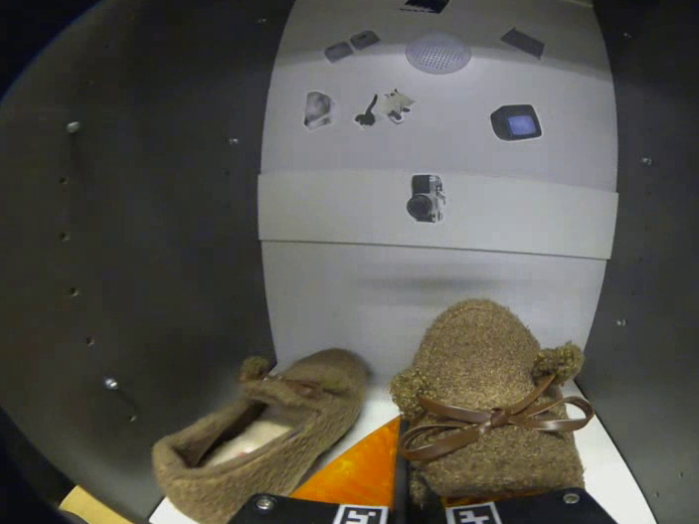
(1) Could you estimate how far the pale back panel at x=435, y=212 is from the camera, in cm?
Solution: 26.7 cm.
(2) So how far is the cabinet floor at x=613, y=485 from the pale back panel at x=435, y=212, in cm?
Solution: 29.9 cm.
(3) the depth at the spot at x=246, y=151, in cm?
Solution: 27.7 cm.
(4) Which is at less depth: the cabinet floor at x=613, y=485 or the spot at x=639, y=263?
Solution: The cabinet floor at x=613, y=485.
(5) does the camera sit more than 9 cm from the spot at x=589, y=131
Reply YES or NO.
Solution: YES.
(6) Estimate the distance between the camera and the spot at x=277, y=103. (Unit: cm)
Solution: 28.8 cm.
